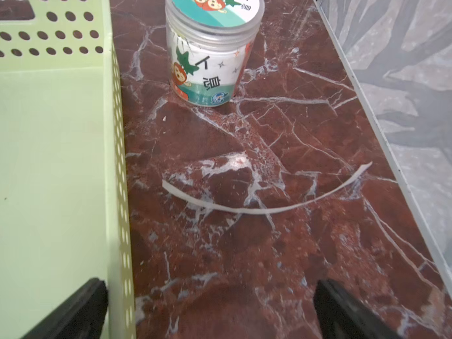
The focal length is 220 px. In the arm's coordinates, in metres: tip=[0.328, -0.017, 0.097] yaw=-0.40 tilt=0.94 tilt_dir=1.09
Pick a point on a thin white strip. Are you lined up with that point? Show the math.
Thin white strip: pixel (263, 211)
Going straight down, the gripper lands at: (199, 284)
Offset right in the image ≈ 0.058 m
Offset up in the image ≈ 0.057 m
Image right, in the arm's axes = (cos(yaw), sin(yaw)) = (cos(-0.40), sin(-0.40)) = (0.921, -0.389)
Image up, in the arm's axes = (-sin(yaw), cos(yaw)) = (0.389, 0.921)
Move = offset right * image right + offset up * image up = 0.058 * (0.921, -0.389) + 0.057 * (0.389, 0.921) = (0.076, 0.030) m
New position = tip + move = (0.328, -0.017) + (0.076, 0.030) = (0.404, 0.013) m
Distance to move = sqrt(0.076^2 + 0.030^2) = 0.082 m
Lined up (within 0.02 m)? 0.082 >= 0.02, so no
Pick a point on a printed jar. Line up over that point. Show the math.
Printed jar: pixel (211, 42)
Going straight down, the gripper lands at: (199, 284)
Offset right in the image ≈ 0.000 m
Offset up in the image ≈ 0.160 m
Image right, in the arm's axes = (cos(yaw), sin(yaw)) = (cos(-0.40), sin(-0.40)) = (0.921, -0.389)
Image up, in the arm's axes = (-sin(yaw), cos(yaw)) = (0.389, 0.921)
Move = offset right * image right + offset up * image up = 0.000 * (0.921, -0.389) + 0.160 * (0.389, 0.921) = (0.062, 0.147) m
New position = tip + move = (0.328, -0.017) + (0.062, 0.147) = (0.390, 0.130) m
Distance to move = sqrt(0.062^2 + 0.147^2) = 0.160 m
Lined up to begin with (within 0.02 m)? 0.160 >= 0.02, so no
